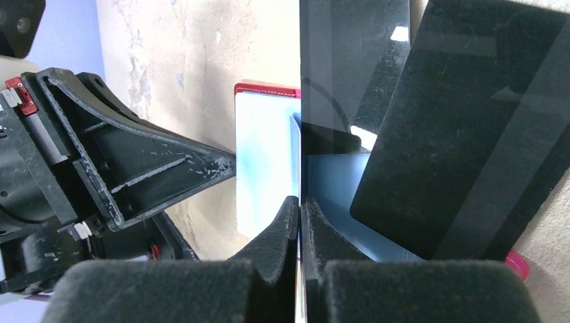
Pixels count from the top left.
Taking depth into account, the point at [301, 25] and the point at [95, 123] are 13 cm apart.
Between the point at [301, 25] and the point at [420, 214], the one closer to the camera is the point at [420, 214].
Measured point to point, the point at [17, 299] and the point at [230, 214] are 26 cm apart.
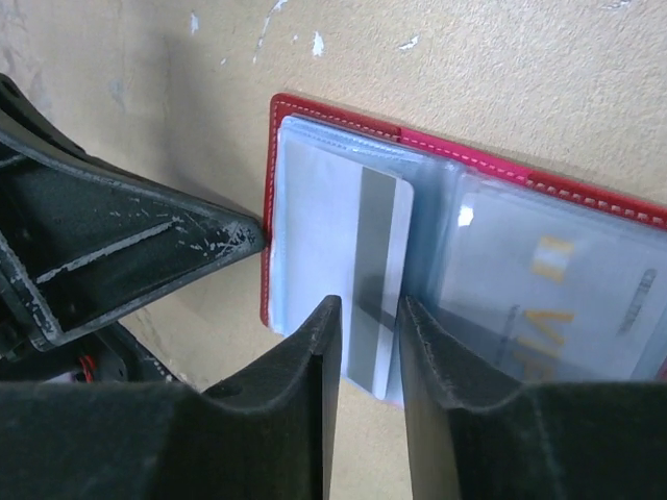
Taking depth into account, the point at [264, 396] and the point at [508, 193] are 8 cm apart.
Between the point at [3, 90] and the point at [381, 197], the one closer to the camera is the point at [381, 197].
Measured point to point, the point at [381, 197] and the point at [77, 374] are 37 cm apart.
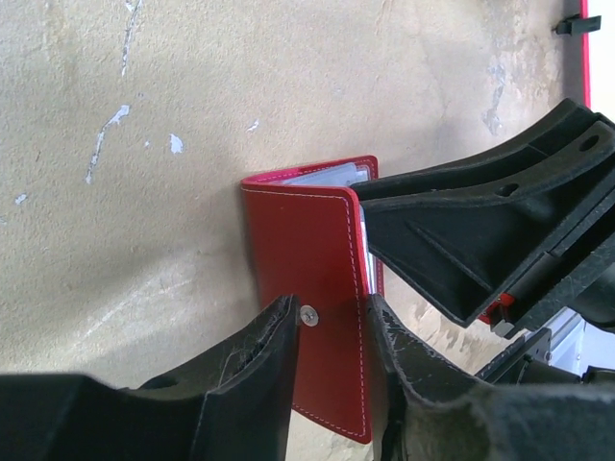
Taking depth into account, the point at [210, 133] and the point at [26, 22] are 7 cm apart.
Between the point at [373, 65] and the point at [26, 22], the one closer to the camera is the point at [26, 22].
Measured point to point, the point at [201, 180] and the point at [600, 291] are 17 cm apart.
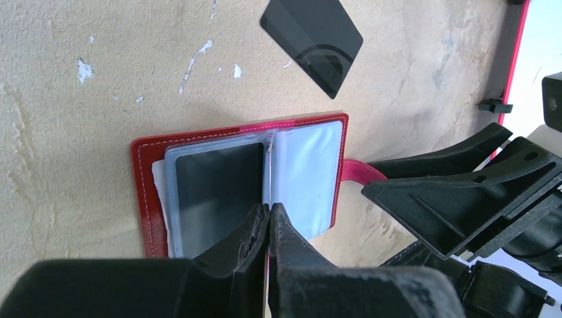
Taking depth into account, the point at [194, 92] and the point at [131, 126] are 3 cm apart.
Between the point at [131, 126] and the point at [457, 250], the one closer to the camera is the point at [131, 126].
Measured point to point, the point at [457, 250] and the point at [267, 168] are 16 cm apart.
